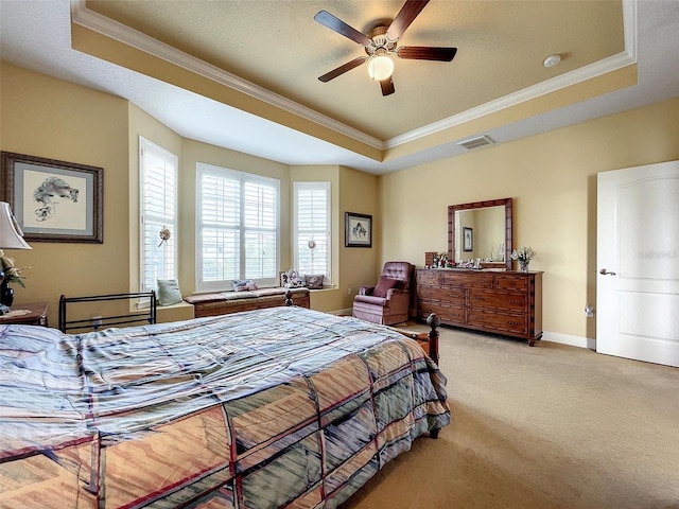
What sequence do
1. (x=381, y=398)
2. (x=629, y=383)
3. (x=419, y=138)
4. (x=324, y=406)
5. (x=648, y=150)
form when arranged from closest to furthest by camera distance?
(x=324, y=406)
(x=381, y=398)
(x=629, y=383)
(x=648, y=150)
(x=419, y=138)

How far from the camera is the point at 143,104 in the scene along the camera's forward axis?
126 inches

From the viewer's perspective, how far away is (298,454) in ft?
3.79

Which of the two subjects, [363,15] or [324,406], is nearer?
[324,406]

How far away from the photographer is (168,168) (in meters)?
3.91

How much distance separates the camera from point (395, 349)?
174cm

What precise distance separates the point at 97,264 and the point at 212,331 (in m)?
1.88

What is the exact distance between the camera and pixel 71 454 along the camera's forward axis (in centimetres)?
76

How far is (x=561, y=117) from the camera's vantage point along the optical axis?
352 cm

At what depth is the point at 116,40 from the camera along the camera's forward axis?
8.20 feet

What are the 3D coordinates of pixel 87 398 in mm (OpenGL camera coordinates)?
(-929, -530, -1072)

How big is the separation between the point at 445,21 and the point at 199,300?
397cm

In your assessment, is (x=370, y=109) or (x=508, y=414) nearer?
(x=508, y=414)

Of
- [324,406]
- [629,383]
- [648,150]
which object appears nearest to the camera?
[324,406]

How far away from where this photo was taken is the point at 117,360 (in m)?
1.47

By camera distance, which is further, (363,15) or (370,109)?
(370,109)

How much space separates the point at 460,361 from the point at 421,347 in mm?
1437

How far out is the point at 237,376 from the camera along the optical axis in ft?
4.16

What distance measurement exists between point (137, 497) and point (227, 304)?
3359 mm

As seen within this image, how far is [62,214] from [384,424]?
335 centimetres

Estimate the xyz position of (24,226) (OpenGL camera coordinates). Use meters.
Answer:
(-2.78, 0.25, -2.57)

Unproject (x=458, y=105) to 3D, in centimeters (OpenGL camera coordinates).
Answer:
(156, 194, -379)

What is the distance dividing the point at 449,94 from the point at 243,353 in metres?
3.65
